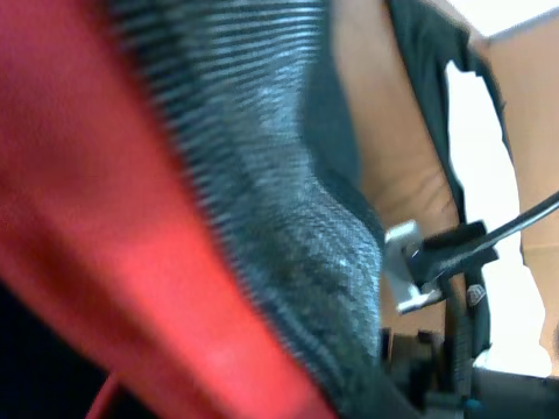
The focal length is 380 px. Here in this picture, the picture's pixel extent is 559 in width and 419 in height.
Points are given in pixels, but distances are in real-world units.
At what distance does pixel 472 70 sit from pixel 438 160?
8.64 inches

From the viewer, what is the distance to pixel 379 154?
371 millimetres

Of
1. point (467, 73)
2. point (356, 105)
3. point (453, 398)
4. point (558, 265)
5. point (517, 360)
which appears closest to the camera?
point (453, 398)

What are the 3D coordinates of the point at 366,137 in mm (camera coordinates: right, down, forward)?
(84, -69, 359)

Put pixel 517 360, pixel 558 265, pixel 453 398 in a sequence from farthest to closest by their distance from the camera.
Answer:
pixel 558 265 → pixel 517 360 → pixel 453 398

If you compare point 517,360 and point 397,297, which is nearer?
point 397,297

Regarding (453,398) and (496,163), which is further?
(496,163)

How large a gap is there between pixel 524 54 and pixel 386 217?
59.8 centimetres

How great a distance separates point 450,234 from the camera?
0.172 meters

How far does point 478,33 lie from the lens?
0.723 metres

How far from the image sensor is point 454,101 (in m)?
0.506

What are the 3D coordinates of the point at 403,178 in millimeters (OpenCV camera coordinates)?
(135, -33, 401)

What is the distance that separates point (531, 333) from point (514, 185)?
238 millimetres

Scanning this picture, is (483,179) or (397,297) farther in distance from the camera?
(483,179)

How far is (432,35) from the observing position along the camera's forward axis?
50.0cm

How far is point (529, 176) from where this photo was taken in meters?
0.673

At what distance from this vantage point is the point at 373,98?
0.380 meters

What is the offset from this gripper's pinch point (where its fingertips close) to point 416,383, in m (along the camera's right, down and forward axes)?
(0.056, 0.046, 0.073)

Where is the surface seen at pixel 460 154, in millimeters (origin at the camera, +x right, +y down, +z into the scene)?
(249, -76, 501)

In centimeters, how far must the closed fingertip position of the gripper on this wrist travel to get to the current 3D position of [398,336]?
12.6

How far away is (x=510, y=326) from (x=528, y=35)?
56.6 centimetres

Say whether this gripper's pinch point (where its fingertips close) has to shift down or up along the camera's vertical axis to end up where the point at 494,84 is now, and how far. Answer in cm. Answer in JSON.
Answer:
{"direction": "up", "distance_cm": 25.9}

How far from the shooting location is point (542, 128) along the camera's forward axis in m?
0.671

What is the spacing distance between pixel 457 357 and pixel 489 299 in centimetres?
36.0

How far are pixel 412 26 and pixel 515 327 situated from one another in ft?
1.482

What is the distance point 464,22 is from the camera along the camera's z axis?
655 mm
